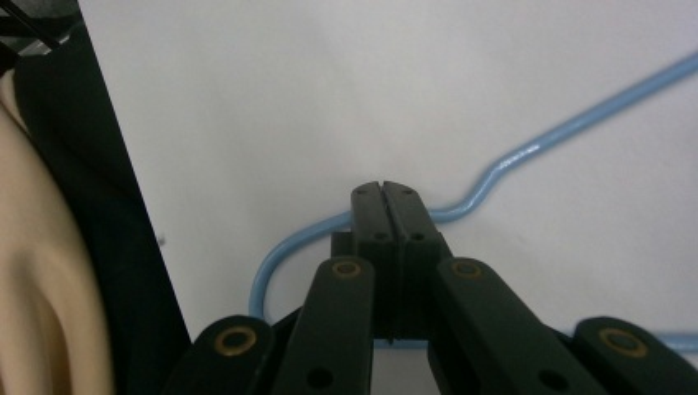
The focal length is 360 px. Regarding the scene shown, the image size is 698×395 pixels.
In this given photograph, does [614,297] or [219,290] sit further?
[219,290]

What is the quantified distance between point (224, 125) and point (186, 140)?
0.053 ft

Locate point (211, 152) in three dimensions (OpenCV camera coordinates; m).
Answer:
(-0.050, -0.016, 0.130)

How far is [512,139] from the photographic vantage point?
0.109 m

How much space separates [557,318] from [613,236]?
2.8 cm

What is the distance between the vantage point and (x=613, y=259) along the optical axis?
0.098m

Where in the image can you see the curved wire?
[568, 127]

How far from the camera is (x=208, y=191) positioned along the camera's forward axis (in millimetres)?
128

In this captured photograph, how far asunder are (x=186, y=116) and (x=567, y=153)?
0.428ft

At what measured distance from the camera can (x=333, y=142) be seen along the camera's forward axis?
121mm

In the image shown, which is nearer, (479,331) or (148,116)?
(479,331)

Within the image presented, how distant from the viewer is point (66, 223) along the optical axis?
0.189 m

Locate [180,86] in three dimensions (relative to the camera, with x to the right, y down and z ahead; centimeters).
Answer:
(-6.5, -4.3, 13.8)

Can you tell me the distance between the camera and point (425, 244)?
7.3cm

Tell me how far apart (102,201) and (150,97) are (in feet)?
0.295

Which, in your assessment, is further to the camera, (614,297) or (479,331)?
(614,297)

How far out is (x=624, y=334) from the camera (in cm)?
5.5

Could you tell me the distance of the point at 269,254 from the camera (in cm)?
12.0
